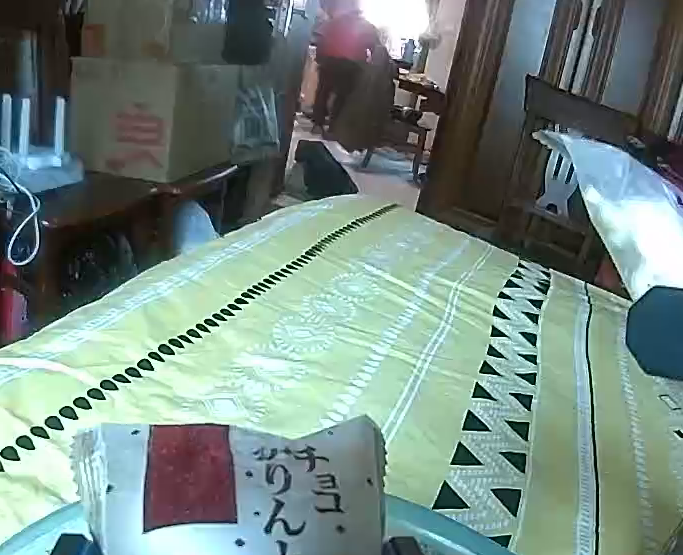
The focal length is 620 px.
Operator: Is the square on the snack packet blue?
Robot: No, the square on the packet is red.
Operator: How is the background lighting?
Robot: Bright light from the far end of the room is washed out, while the furniture nearby looks dim.
Operator: Is pixel (672, 213) at a shallower depth than the white paper-look packet at (238, 529)? Yes or no?
Robot: no
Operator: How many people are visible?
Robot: Just one
